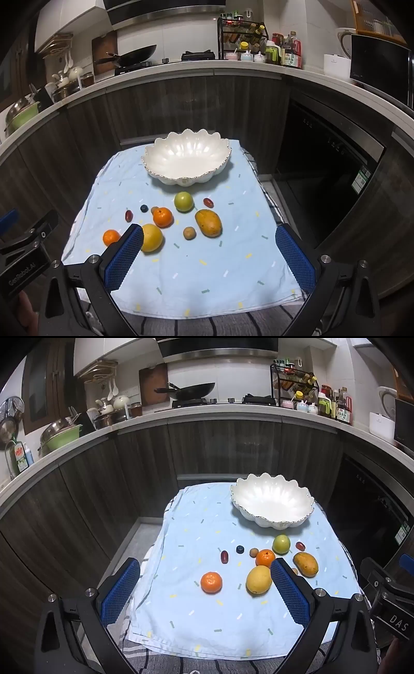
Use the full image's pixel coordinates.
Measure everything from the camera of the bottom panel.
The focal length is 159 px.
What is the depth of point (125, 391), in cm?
99.8
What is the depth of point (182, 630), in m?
0.244
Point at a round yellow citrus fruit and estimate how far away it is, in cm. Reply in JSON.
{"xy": [259, 580], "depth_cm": 27.8}
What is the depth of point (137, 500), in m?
1.097
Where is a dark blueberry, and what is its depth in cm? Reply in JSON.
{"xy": [240, 549], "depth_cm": 39.2}
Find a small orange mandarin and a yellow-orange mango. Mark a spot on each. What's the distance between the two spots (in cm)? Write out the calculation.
Small orange mandarin: pixel (211, 582), depth ≈ 30.1 cm
Yellow-orange mango: pixel (306, 564), depth ≈ 30.3 cm
Gap across the image ≈ 22.3 cm
Depth gap = 30.3 − 30.1 = 0.2 cm
Straight-line distance = √(gap across the image² + depth gap²) = √(22.3² + 0.2²) = 22.3 cm
